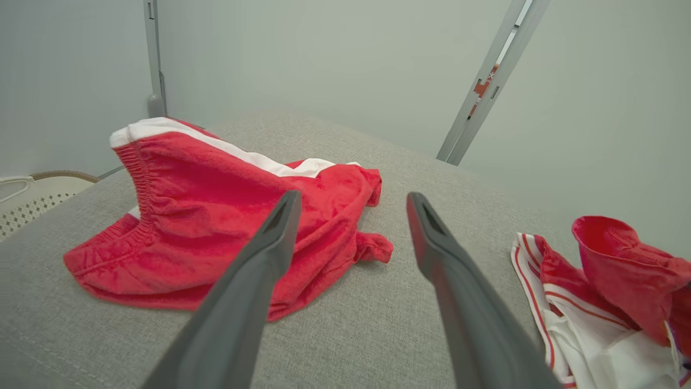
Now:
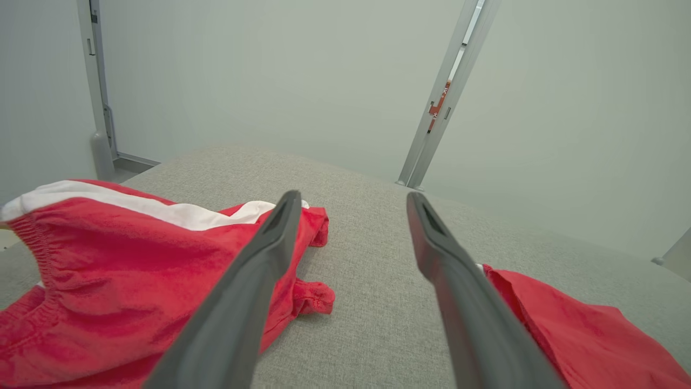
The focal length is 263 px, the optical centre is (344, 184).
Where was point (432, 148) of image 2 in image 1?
[475, 128]
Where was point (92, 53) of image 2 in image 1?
[151, 17]
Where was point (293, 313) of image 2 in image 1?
[355, 258]
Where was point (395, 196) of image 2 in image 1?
[440, 170]
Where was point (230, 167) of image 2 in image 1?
[282, 130]
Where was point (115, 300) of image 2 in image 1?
[208, 225]
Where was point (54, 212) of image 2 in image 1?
[157, 142]
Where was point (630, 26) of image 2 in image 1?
out of view
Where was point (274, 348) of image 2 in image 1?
[336, 287]
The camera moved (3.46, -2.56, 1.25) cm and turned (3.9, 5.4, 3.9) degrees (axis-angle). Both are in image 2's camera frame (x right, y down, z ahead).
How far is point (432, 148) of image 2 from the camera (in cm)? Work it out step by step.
Match in image 1: (475, 128)
Lens distortion: small
With the camera's turn undone = (475, 128) rotated by (-3.9, -5.4, -3.9) degrees = (441, 141)
Disparity in x = 441 - 432 = 9 px, too small to triangulate
Estimated depth ~ 81.4 cm
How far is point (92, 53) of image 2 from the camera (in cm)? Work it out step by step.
Match in image 1: (151, 17)
Lens distortion: too large to triangulate
Estimated depth ~ 58.0 cm
